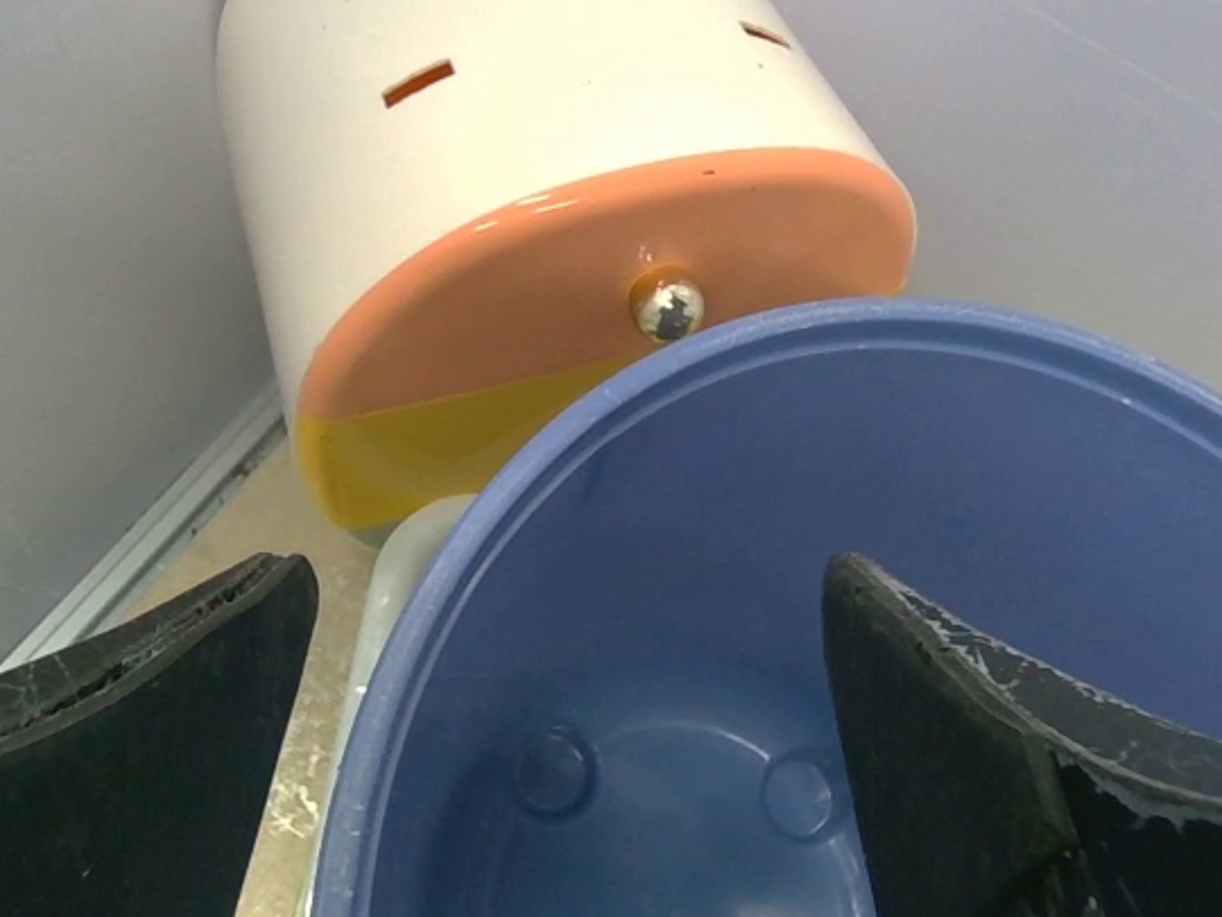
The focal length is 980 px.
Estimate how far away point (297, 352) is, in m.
0.30
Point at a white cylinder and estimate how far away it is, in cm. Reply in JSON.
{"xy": [537, 114], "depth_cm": 26.9}
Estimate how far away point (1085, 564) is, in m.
0.25
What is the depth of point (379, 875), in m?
0.15
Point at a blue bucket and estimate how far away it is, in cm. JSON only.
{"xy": [650, 820], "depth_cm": 40.5}
